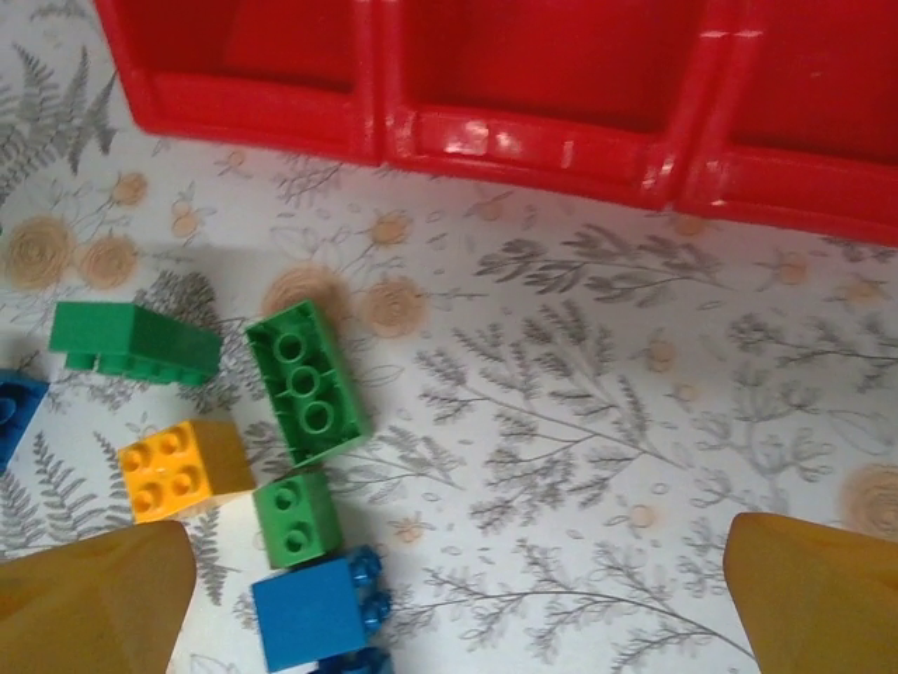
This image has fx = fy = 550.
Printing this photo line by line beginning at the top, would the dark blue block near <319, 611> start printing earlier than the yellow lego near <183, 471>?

No.

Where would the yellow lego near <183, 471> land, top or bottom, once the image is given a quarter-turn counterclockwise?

Bottom.

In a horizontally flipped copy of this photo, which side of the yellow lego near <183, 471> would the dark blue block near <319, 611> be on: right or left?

Left.

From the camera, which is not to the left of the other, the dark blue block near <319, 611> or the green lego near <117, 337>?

The dark blue block.

